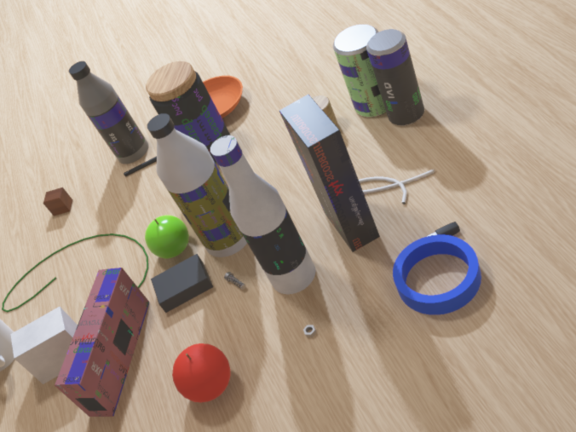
<question>Where along the depth axis is point (502, 23), counting from the camera?</question>
<answer>113.0 cm.</answer>
<question>distance camera the jar seen at (186, 102)</question>
<answer>105.0 cm.</answer>
<question>Report the depth value at point (80, 288).</question>
<answer>105.0 cm.</answer>
<question>the depth at the bottle seen at (264, 221)?</question>
<answer>82.0 cm.</answer>
<question>Estimate the camera's range to the can seen at (395, 77).</question>
<answer>98.3 cm.</answer>
<question>distance camera point (407, 29)</question>
<answer>120.1 cm.</answer>
<question>I want to know how far point (517, 417) is from the camera.</question>
<answer>71.9 cm.</answer>
